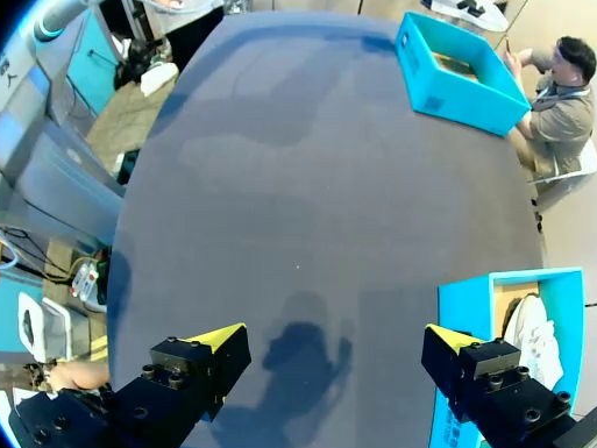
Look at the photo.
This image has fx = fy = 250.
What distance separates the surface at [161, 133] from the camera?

The camera is separated from the surface at [161, 133] by 500 mm.

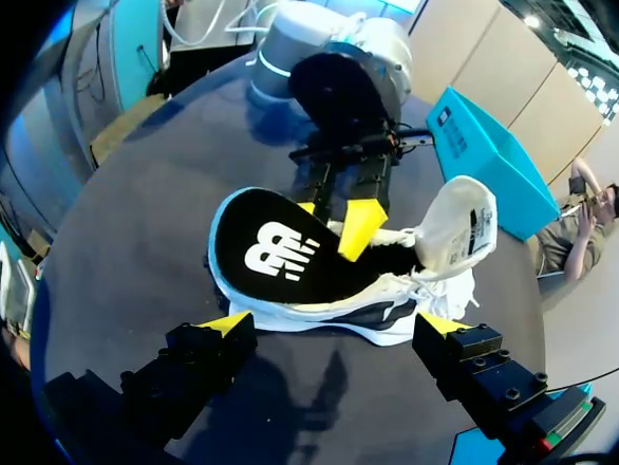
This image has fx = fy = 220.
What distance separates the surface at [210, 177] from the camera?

The camera is separated from the surface at [210, 177] by 282 mm.

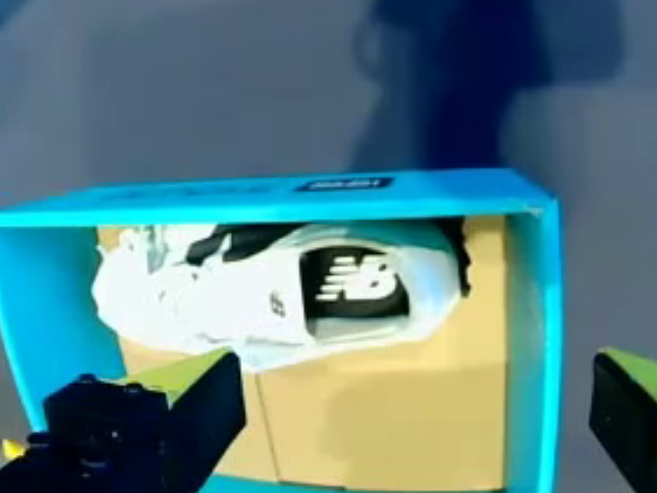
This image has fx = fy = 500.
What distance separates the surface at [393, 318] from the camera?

The camera is separated from the surface at [393, 318] by 310 mm.

